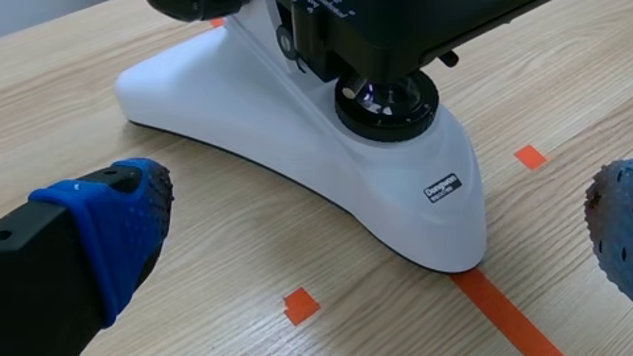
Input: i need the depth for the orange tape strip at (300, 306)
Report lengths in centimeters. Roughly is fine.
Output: 32cm
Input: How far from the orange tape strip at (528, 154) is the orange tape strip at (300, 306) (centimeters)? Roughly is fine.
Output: 22cm
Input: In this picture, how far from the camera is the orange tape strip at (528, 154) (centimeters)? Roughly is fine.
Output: 41cm
